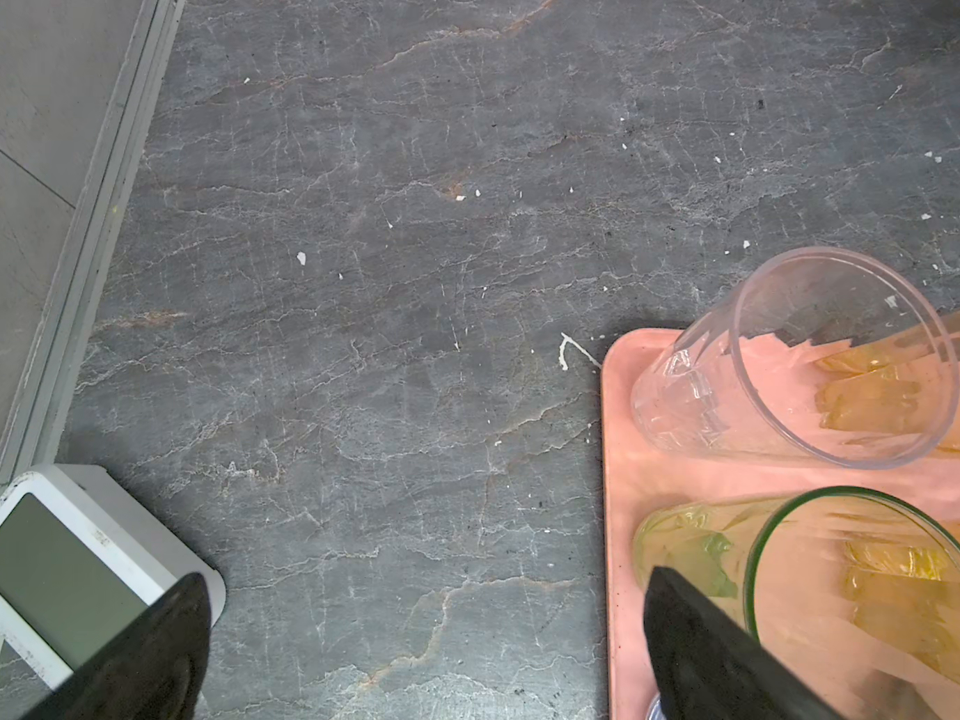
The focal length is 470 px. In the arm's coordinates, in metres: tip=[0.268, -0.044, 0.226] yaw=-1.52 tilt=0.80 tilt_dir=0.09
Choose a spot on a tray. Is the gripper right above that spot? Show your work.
Tray: at (951, 489)
Where the gripper would land: (438, 542)
Gap right in the picture ~ 0.326 m
Gap up in the picture ~ 0.026 m
Picture right, in the arm's axes = (cos(yaw), sin(yaw)) = (cos(-1.52), sin(-1.52)) = (0.051, -0.999)
Picture up, in the arm's axes = (-sin(yaw), cos(yaw)) = (0.999, 0.051)
Move = gap right * picture right + gap up * picture up = 0.326 * (0.051, -0.999) + 0.026 * (0.999, 0.051) = (0.043, -0.324) m
Target = tip + move = (0.268, -0.044) + (0.043, -0.324) = (0.311, -0.368) m
Length of the move = sqrt(0.043**2 + (-0.324)**2) = 0.327 m
Lined up (within 0.02 m)? 0.327 >= 0.02, so no
